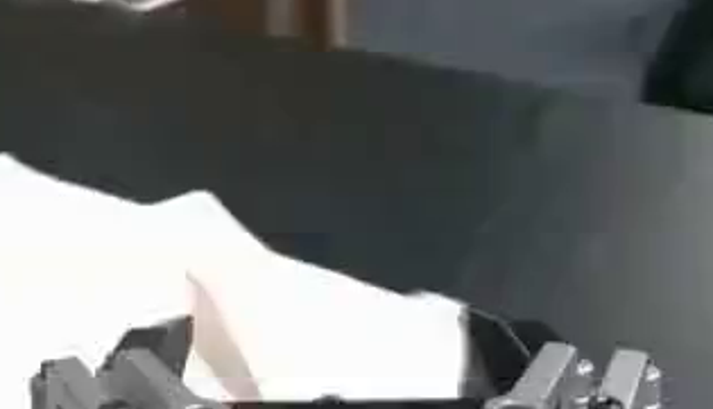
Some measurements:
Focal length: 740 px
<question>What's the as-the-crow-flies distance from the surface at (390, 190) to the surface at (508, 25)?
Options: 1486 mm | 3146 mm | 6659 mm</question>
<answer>3146 mm</answer>
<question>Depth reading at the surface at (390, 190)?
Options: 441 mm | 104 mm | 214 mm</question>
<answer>441 mm</answer>
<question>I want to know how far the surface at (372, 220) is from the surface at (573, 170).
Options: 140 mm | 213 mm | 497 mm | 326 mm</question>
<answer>140 mm</answer>
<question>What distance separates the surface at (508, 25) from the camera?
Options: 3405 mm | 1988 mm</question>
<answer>3405 mm</answer>
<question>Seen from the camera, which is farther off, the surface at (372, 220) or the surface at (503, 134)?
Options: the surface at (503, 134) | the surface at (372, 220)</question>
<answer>the surface at (503, 134)</answer>
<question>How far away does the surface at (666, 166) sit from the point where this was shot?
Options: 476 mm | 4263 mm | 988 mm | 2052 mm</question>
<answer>476 mm</answer>
